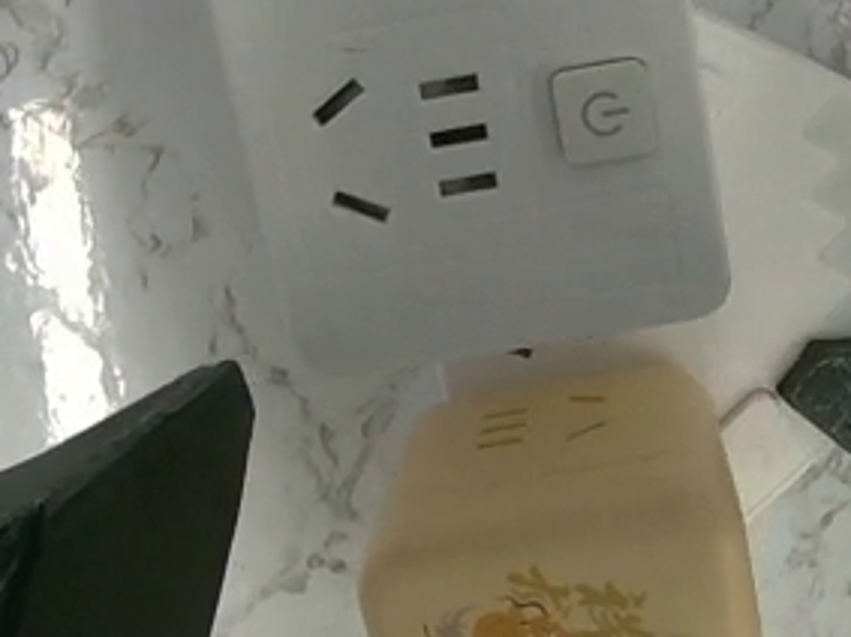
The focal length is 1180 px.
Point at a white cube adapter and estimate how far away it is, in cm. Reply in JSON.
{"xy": [461, 73], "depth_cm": 15.4}
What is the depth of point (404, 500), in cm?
17.8
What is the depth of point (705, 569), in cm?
16.2
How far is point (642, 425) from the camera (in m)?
0.19
